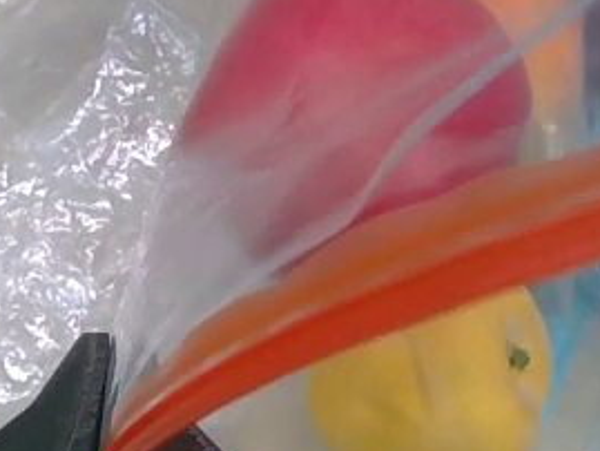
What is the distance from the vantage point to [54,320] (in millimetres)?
340

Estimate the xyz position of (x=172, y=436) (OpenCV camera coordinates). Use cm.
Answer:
(-1.4, 2.3, 9.5)

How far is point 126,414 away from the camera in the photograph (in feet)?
0.332

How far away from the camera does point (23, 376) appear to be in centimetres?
33.6

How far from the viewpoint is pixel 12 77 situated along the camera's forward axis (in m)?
0.352

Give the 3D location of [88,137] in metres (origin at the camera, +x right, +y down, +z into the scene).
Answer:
(-0.089, -0.037, 0.354)

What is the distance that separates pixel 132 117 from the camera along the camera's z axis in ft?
1.182

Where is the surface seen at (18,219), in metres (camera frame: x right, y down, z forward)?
(-0.115, -0.002, 0.343)

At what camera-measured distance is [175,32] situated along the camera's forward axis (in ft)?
1.216

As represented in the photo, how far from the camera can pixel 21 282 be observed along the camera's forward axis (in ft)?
1.115

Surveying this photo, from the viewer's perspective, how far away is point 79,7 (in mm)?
363

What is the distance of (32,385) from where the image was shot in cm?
33.7
